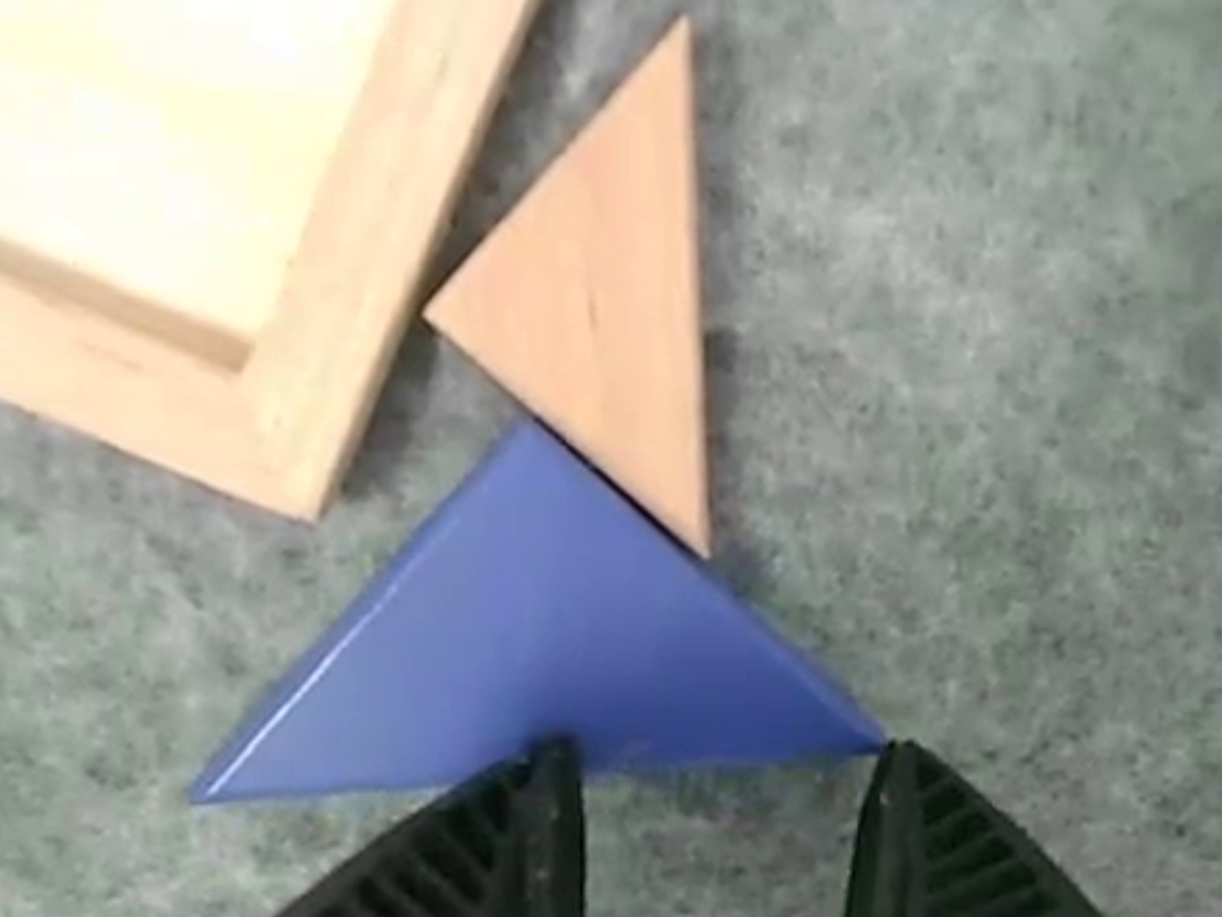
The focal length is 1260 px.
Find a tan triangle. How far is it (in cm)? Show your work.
Pixel: (601, 298)
Endpoints: (435, 296), (698, 287)
Size in the image = √((698 − 435)² + (296 − 287)²) = 263 px
Actual size ≈ 2.3 cm
Depth = focal length × actual size ÷ size in the image = 1260 × 2.3 ÷ 263 = 11.0 cm
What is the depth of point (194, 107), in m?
0.114
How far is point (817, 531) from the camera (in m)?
0.127
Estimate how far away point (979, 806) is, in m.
0.110
